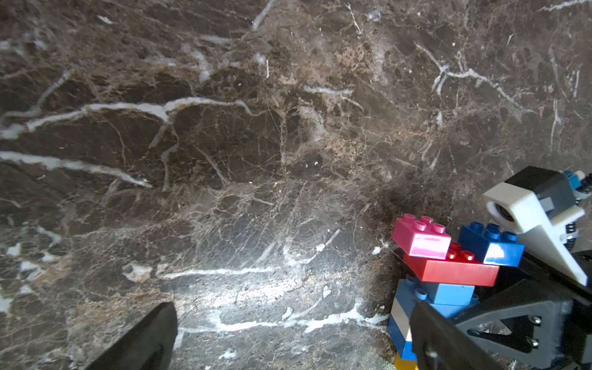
How far back from the lens is the long red bar @ (451,269)? Reply in plain English.
Answer:
The depth of the long red bar @ (451,269) is 19 cm.
How far does the camera sit from the pink square brick @ (420,236)? Reply in plain English.
Answer:
The estimated depth of the pink square brick @ (420,236) from the camera is 18 cm.
What's the distance from my viewpoint to the point at (402,346)? Reply in plain English.
Answer:
From the lens, the point at (402,346) is about 22 cm away.
